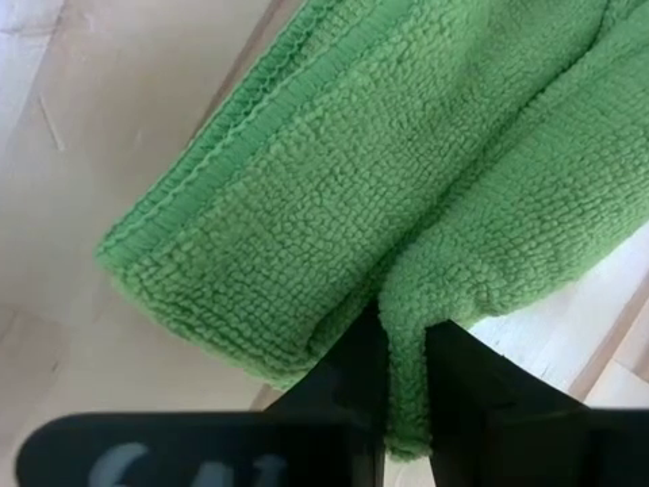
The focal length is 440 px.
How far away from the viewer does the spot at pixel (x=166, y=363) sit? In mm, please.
That's 89 mm.
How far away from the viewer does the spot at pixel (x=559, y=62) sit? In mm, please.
That's 95 mm.
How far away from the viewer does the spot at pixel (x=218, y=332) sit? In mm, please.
That's 86 mm.
